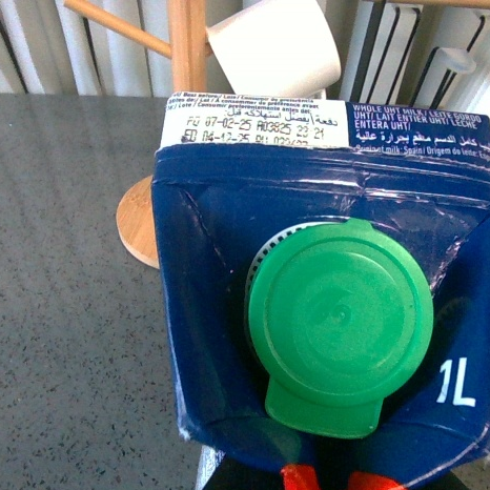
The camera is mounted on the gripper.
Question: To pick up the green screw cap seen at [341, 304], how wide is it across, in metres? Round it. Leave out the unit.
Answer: 0.03

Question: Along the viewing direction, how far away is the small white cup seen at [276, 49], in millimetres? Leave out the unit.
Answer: 246

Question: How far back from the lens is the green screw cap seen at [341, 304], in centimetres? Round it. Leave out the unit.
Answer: 7

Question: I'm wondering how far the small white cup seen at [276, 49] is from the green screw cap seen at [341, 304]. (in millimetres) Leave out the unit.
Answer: 218

